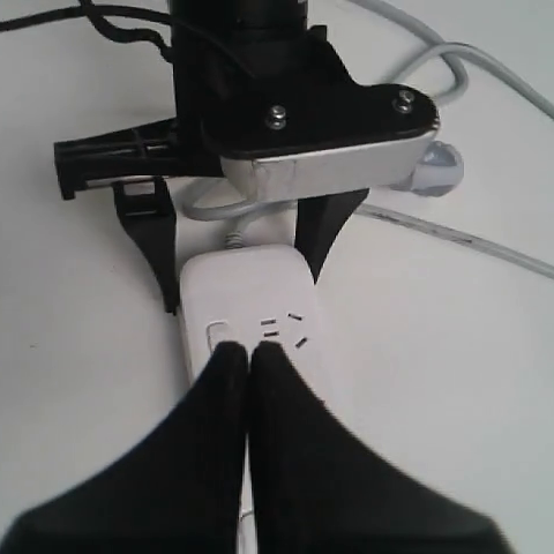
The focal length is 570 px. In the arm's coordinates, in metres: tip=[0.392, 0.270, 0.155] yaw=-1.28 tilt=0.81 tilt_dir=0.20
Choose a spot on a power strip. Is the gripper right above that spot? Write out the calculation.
Power strip: at (260, 289)
Spot straight below the gripper: (200, 479)
Offset right in the image: about 0.027 m
Offset up in the image: about 0.092 m
Image right, in the arm's axes = (cos(yaw), sin(yaw)) = (cos(-1.28), sin(-1.28)) = (0.287, -0.958)
Image up, in the arm's axes = (-sin(yaw), cos(yaw)) = (0.958, 0.287)
Move = offset right * image right + offset up * image up = 0.027 * (0.287, -0.958) + 0.092 * (0.958, 0.287) = (0.096, 0.001) m
New position = tip + move = (0.392, 0.270) + (0.096, 0.001) = (0.488, 0.271) m
Distance to move = sqrt(0.096^2 + 0.001^2) = 0.096 m
Lined up (within 0.02 m)? 0.096 >= 0.02, so no
